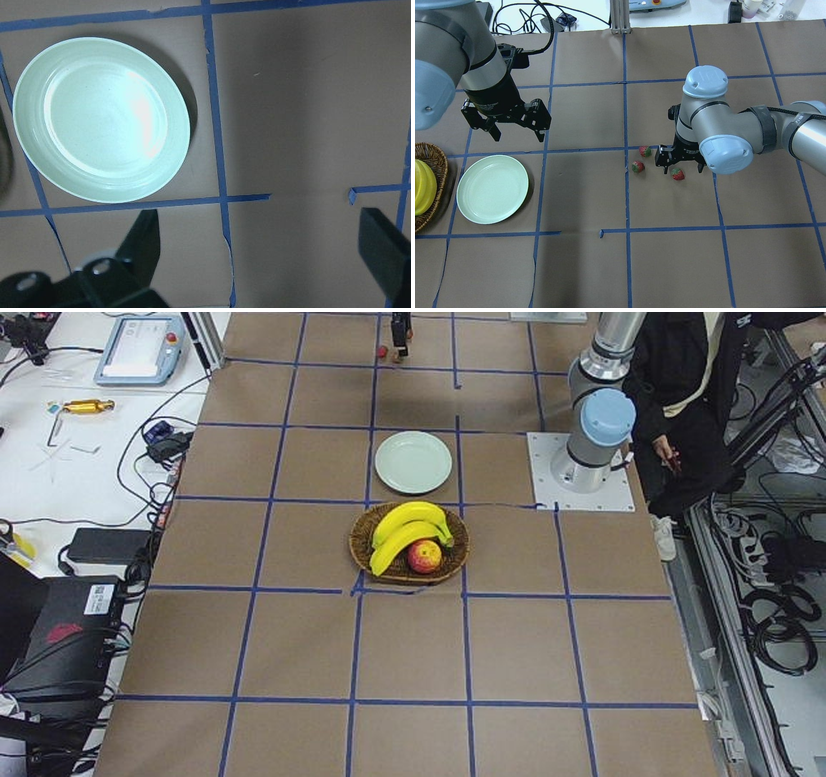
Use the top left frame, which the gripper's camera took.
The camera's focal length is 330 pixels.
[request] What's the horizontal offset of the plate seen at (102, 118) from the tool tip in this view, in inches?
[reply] 6.8 inches left
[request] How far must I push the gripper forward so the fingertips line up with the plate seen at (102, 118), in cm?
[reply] 23.5 centimetres
